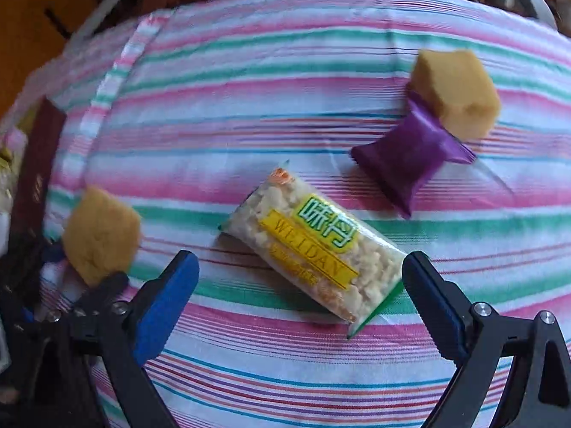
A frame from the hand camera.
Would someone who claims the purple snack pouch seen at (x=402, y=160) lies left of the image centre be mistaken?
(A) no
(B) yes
B
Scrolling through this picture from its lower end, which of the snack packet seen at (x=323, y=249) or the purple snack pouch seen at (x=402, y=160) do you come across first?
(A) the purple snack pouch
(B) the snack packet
B
